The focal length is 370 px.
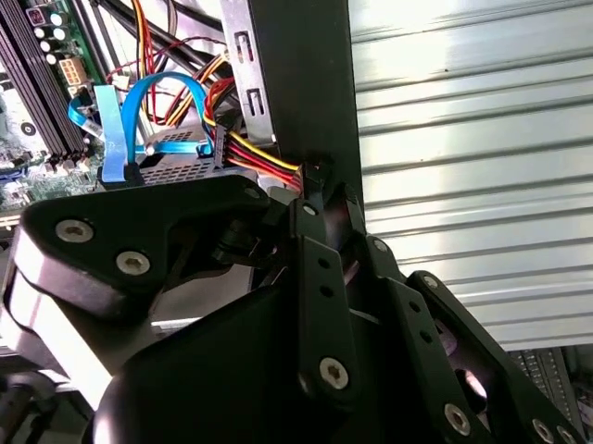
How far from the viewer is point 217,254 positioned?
112 millimetres

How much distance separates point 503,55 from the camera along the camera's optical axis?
0.999ft

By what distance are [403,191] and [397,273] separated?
276 mm

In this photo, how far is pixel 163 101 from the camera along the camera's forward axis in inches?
12.52

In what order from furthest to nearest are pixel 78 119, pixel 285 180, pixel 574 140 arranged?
pixel 574 140
pixel 78 119
pixel 285 180

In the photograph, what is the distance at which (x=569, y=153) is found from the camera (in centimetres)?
35.0

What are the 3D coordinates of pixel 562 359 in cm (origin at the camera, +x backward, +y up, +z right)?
(-52.7, -20.3, 38.9)

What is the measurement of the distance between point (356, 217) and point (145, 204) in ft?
0.26

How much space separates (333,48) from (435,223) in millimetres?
297

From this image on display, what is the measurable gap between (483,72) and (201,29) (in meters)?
0.24

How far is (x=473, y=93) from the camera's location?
32.3cm

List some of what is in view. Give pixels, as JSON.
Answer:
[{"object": "blue data cable", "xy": [132, 104]}]

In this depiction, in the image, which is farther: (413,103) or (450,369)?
(413,103)

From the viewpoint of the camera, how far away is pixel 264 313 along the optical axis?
0.08m

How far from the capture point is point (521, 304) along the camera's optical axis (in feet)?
1.50

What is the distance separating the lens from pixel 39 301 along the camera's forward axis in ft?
0.23

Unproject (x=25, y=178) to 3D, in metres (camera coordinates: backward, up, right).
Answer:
(-0.349, 0.041, -0.260)

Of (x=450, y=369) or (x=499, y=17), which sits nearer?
(x=450, y=369)
